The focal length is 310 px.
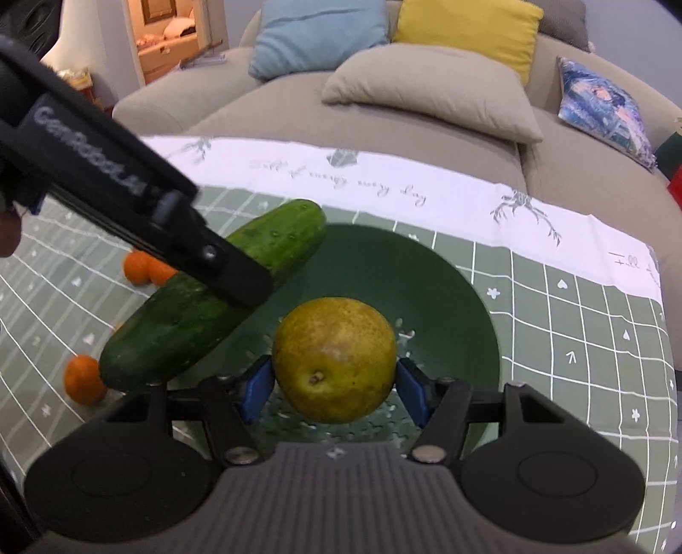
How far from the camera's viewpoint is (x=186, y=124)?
0.64 metres

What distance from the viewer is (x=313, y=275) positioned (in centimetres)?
26.2

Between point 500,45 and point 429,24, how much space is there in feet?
0.71

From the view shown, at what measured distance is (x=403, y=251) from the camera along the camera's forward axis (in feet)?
0.77

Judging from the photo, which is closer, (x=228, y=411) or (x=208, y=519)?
(x=208, y=519)

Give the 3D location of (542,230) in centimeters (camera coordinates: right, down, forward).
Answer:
(27.2, -7.5, 35.4)

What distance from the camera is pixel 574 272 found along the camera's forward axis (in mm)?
309

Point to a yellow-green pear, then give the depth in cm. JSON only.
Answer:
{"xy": [335, 358], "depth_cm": 11.3}

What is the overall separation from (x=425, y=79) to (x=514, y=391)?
61.1 cm

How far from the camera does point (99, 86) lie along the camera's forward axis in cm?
142.8

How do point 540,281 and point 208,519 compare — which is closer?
point 208,519

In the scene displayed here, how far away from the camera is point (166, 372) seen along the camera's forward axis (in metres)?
0.12

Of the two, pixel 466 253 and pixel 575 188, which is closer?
pixel 466 253

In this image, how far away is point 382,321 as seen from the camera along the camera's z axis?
5.24 inches

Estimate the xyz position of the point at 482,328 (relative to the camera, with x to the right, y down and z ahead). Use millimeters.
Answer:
(92, 26, 185)

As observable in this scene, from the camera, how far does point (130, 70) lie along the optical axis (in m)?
1.47

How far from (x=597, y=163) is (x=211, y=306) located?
77.4 cm

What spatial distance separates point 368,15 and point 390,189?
74.5 centimetres
